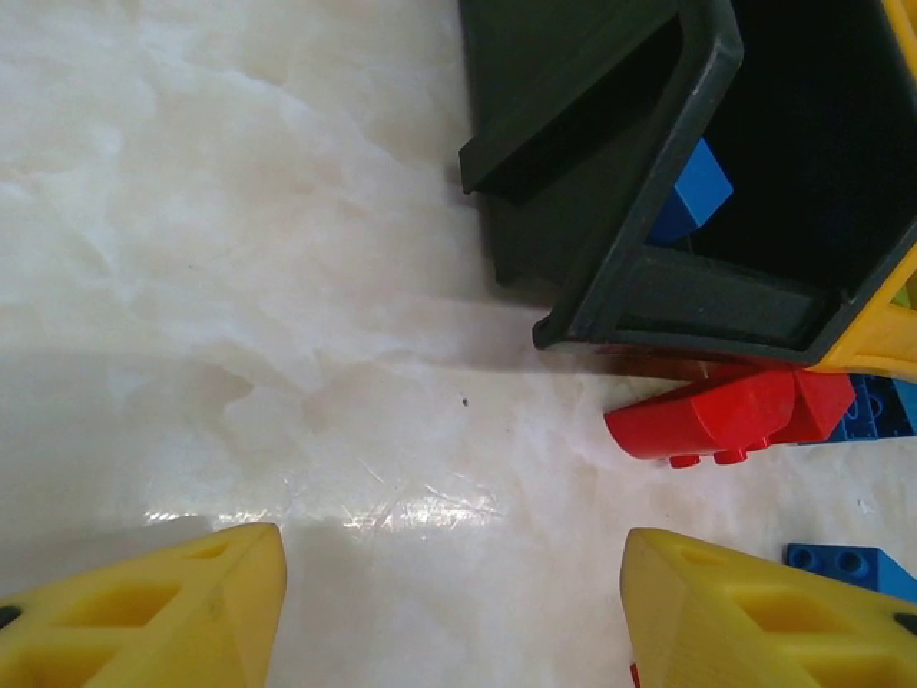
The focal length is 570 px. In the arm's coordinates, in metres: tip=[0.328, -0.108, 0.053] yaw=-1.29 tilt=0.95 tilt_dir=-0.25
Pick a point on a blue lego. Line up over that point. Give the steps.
Blue lego: at (864, 566)
Going straight down, the gripper lands at: (348, 548)
Error right in the image ≈ 0.185 m
Error up in the image ≈ -0.007 m
Image right, in the arm's axes = (cos(yaw), sin(yaw)) = (cos(-1.29), sin(-1.29)) = (0.277, -0.961)
Image up, in the arm's axes = (-sin(yaw), cos(yaw)) = (0.961, 0.277)
Move = error right · image right + error up · image up = 0.185 · (0.277, -0.961) + (-0.007) · (0.961, 0.277) = (0.045, -0.180) m
Goal = tip + move = (0.328, -0.108) + (0.045, -0.180) = (0.373, -0.288) m
Length of the move = √(0.045² + (-0.180)²) = 0.186 m
Lined up already (within 0.02 m)? 0.186 ≥ 0.02, so no
